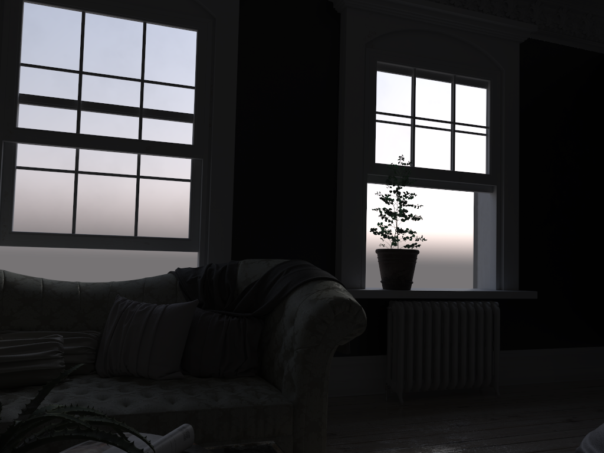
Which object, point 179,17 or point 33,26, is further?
point 179,17

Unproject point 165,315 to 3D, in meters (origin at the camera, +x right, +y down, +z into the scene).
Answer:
(-0.78, 0.45, 2.99)

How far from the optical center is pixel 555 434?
3.54m

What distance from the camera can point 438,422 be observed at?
3.76 meters

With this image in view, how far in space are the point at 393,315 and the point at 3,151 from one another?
3173 millimetres

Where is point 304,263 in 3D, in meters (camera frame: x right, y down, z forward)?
(0.02, 0.17, 3.23)

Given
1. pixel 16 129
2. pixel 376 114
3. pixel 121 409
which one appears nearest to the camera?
pixel 121 409

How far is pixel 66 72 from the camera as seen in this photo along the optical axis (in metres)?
3.75

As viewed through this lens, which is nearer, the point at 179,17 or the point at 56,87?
the point at 56,87

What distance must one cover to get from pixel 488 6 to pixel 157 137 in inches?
137

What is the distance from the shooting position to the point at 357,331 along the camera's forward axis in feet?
8.82

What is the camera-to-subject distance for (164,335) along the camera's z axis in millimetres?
2934

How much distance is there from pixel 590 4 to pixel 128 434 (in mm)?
6142

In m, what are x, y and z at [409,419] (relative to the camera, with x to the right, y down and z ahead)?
(0.78, 1.33, 3.81)

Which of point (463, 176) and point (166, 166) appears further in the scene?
point (463, 176)

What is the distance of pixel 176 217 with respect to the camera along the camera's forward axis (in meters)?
4.02

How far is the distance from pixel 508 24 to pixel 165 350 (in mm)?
4271

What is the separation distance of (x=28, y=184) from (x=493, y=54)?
13.8 ft

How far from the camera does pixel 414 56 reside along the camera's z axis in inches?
186

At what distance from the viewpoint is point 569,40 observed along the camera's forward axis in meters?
5.49

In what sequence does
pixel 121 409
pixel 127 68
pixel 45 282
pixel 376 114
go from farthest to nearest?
pixel 376 114 > pixel 127 68 > pixel 45 282 > pixel 121 409

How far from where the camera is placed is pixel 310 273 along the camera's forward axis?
121 inches

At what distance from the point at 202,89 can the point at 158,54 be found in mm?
404
